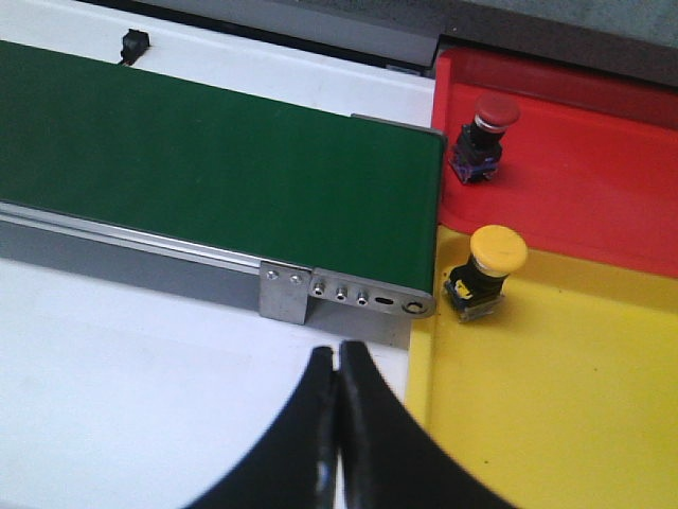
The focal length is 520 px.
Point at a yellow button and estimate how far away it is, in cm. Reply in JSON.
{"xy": [498, 248], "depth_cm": 34.3}
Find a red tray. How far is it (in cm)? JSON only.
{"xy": [585, 182], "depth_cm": 49.9}
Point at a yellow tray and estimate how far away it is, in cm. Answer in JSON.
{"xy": [549, 395], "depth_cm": 36.6}
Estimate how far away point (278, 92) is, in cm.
52.9
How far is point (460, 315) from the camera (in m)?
0.39
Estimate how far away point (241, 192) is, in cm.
35.7
